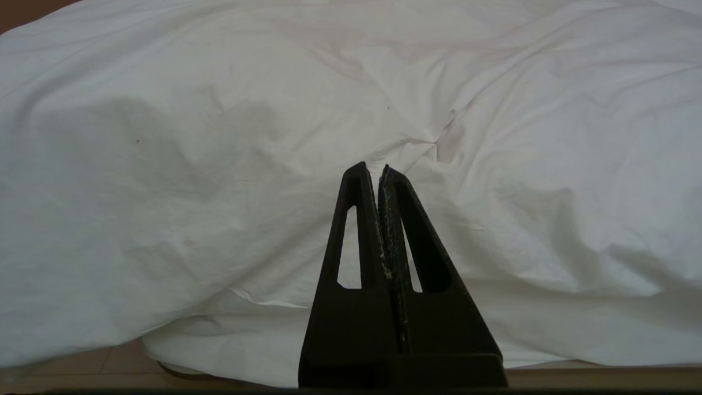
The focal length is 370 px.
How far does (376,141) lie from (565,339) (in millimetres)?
357

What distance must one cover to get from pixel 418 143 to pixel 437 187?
4.5cm

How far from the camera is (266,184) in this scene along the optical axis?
12.26 inches

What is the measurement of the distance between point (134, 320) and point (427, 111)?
0.345 m

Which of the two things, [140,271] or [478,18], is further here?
[478,18]

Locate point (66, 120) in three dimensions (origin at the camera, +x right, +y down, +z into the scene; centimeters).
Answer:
(-23.4, -6.4, 30.1)

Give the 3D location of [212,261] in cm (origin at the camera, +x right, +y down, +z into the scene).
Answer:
(-12.3, 5.7, 33.0)

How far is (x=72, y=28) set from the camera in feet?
1.205

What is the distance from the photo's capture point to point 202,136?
31.2cm

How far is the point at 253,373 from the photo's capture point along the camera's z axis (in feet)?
1.518

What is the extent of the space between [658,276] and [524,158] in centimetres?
17.3

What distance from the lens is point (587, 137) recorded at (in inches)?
13.77

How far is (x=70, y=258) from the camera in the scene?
1.086ft

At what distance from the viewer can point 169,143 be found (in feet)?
1.025

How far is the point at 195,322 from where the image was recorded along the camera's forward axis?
0.441m

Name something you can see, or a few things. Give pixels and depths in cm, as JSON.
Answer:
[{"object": "draped duvet", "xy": [267, 130], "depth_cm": 31.1}]

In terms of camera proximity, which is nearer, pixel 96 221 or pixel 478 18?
pixel 96 221
